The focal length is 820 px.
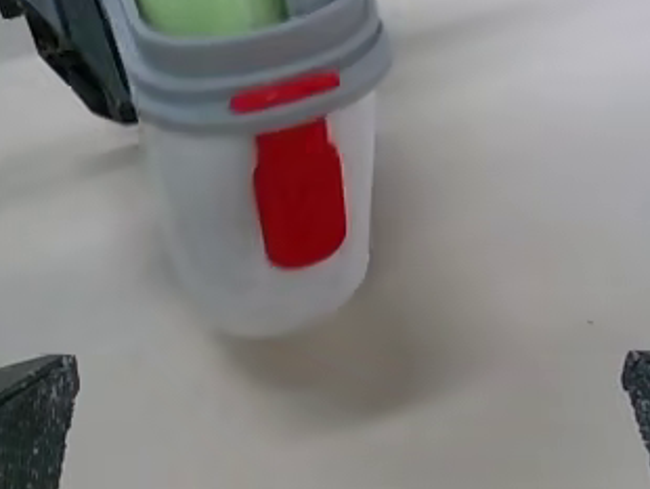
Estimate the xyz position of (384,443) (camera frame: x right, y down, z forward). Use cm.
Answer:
(1.3, 4.5, 18.2)

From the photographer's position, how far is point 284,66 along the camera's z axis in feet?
0.490

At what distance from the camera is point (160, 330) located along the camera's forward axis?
0.697 ft

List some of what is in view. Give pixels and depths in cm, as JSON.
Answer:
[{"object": "open soap case", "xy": [242, 219], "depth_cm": 16.7}]

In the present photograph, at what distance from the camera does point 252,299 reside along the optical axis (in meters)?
0.176

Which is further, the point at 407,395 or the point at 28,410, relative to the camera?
the point at 407,395

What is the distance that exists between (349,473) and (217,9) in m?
0.099

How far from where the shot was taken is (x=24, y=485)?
0.264ft

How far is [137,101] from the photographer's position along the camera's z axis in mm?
157

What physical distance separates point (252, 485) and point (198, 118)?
0.081m

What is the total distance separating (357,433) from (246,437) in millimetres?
26

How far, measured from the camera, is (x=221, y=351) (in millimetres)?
205

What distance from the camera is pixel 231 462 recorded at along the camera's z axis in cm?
18.2

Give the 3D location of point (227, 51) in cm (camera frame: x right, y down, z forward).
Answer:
(-1.7, -3.4, 14.8)

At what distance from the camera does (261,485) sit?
0.177 metres

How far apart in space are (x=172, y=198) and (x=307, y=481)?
6.8 centimetres

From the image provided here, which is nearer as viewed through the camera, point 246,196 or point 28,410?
point 28,410
